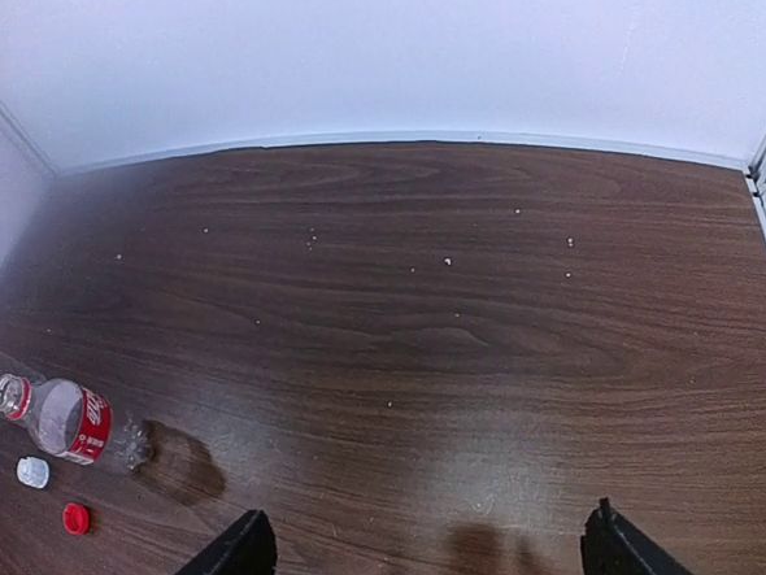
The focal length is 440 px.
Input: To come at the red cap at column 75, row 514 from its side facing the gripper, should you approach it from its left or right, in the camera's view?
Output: Right
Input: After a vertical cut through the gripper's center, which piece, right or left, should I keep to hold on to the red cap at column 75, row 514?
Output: Left
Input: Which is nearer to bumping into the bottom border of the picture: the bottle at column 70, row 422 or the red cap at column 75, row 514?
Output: The red cap
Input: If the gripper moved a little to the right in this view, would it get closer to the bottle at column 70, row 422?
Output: No
